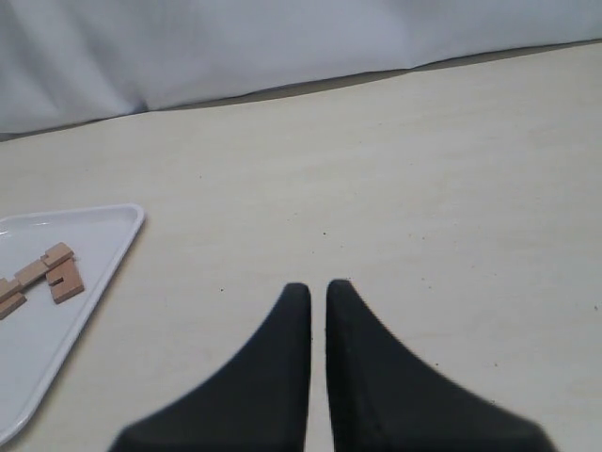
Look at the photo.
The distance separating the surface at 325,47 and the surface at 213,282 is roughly 15.0 in.
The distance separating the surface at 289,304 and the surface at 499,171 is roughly 15.3 in.
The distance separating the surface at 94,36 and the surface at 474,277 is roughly 23.5 in.
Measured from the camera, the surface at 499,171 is 17.2 in away.
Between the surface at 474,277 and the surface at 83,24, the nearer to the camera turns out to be the surface at 474,277.
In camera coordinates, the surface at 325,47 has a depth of 24.6 in.
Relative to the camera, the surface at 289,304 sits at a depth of 4.0 in.
